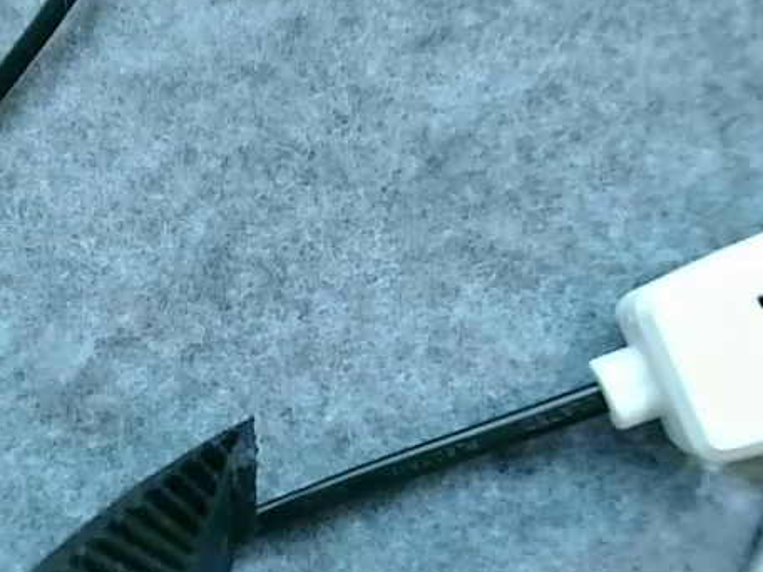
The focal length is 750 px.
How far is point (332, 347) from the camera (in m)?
0.134
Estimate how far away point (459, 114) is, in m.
0.132
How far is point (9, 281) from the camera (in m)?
0.144
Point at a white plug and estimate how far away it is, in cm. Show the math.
Location: (723, 362)
Endpoints: (711, 256), (711, 460)
Span in the image = 460 − 256 = 204 px
True span ≈ 2.9 cm
Distance from the camera = focal length × true span / span in the image = 750 × 2.9 / 204 = 10.7 cm
